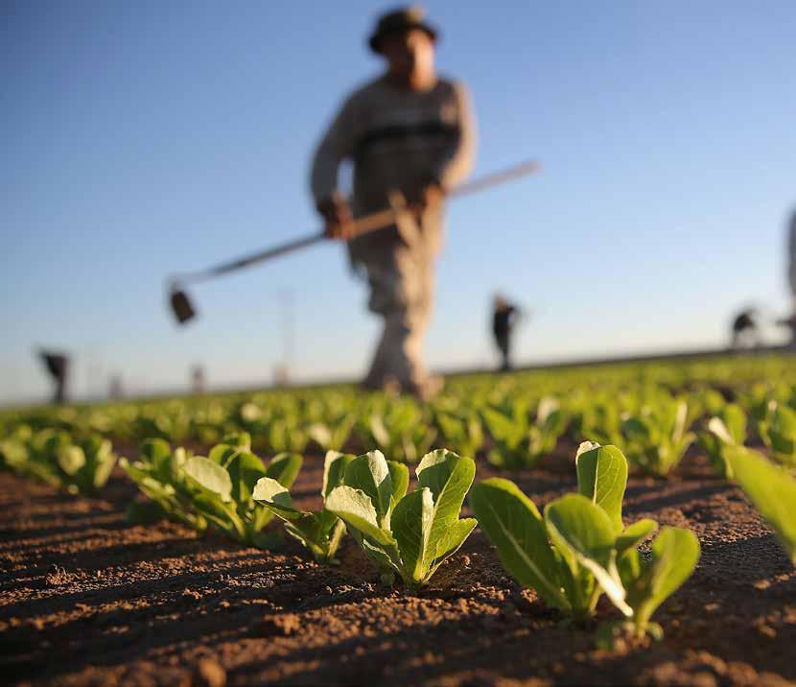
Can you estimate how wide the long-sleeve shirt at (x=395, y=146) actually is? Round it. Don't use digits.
two feet
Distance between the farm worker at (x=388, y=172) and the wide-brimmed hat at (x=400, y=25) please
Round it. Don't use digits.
two feet
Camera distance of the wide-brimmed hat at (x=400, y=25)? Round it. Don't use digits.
twelve feet
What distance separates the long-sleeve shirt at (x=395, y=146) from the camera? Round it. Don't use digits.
twelve feet
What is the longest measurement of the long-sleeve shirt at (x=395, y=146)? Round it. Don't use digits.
three feet
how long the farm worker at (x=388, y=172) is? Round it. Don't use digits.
six feet
